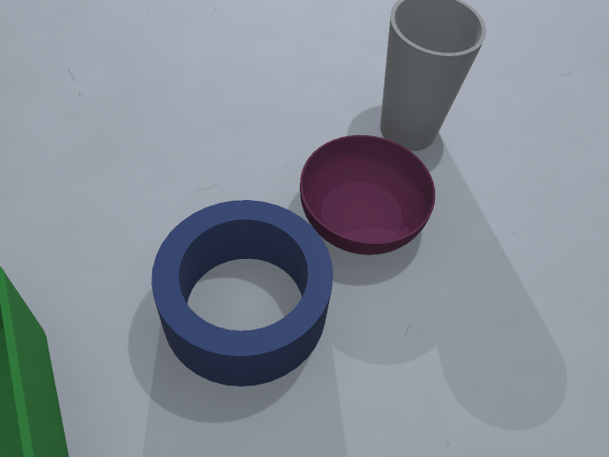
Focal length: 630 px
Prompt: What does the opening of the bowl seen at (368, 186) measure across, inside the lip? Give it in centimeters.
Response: 9

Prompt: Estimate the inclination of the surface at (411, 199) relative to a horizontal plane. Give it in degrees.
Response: 50

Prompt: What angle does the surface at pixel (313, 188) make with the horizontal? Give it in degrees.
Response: 54

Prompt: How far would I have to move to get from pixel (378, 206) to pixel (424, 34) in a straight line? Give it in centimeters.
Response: 14

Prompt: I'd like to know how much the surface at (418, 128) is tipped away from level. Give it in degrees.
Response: 84

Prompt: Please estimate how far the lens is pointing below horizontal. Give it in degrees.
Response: 56

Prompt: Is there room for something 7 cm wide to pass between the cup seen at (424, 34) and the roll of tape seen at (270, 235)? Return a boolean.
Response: True

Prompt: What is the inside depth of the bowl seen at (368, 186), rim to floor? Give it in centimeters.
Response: 3

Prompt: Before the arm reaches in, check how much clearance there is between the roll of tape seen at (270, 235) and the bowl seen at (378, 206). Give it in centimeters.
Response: 1

